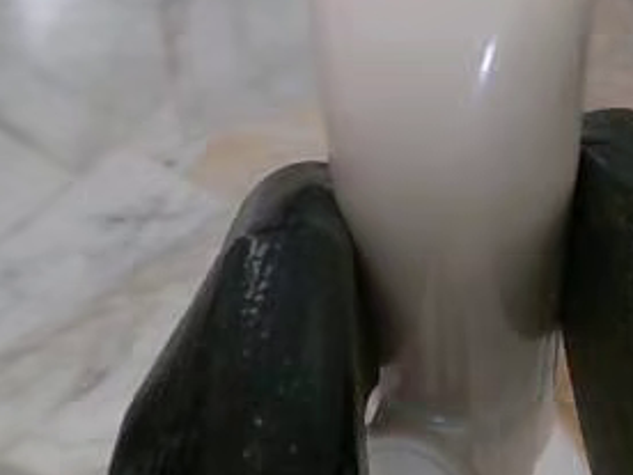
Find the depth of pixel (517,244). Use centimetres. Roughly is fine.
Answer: 8
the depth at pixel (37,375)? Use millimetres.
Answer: 916
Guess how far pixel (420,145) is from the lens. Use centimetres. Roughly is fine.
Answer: 7
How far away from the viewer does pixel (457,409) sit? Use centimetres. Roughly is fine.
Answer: 9
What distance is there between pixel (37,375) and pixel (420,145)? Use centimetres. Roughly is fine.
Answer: 90
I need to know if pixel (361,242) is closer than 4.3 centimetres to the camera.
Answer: No.
